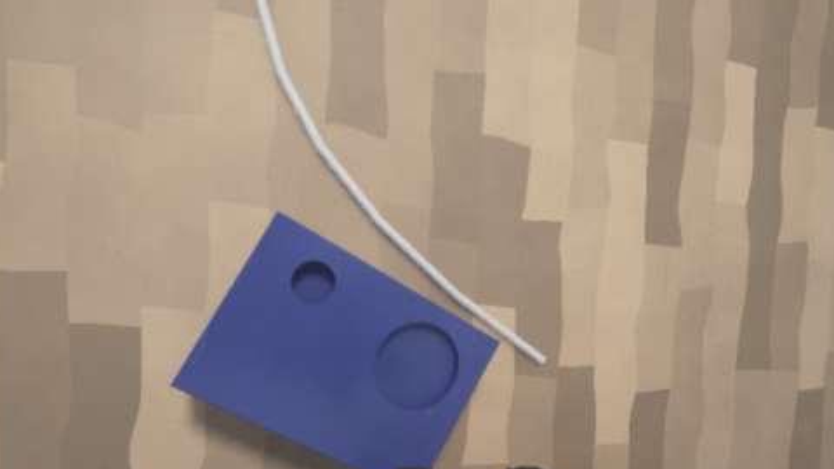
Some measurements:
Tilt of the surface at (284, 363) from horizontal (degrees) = 0
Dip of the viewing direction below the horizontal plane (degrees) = 74
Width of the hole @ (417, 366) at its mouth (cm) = 3
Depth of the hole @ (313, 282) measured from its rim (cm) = 1
